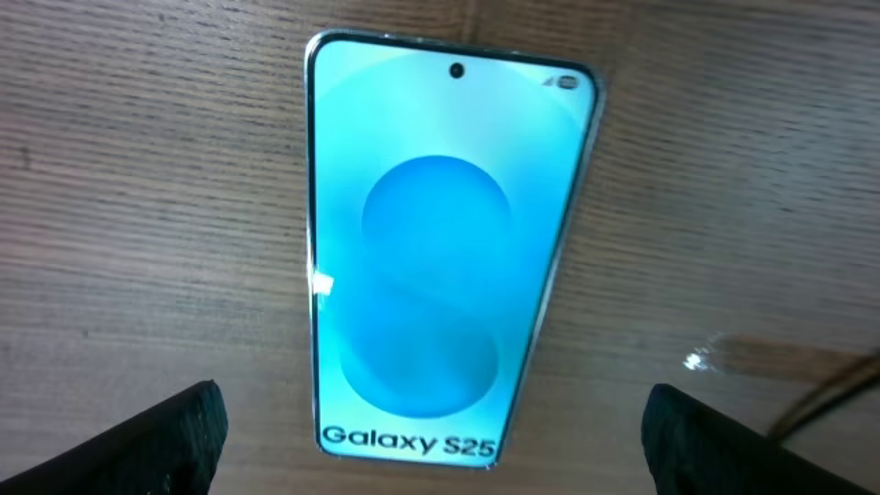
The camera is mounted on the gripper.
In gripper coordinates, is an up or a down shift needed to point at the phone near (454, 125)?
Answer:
Up.
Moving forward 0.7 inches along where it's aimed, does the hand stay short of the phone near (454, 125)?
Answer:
Yes.
